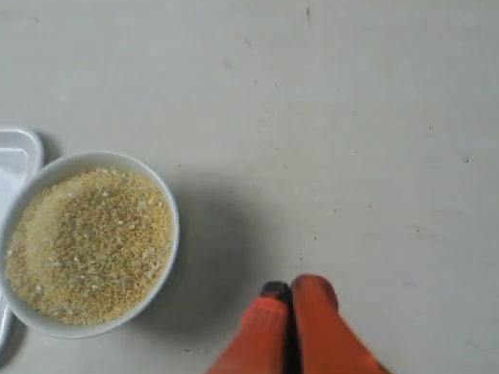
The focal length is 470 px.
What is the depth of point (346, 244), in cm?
34.8
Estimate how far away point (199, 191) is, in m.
0.374
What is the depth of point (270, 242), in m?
0.356
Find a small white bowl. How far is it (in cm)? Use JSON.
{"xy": [67, 166], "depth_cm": 33.6}
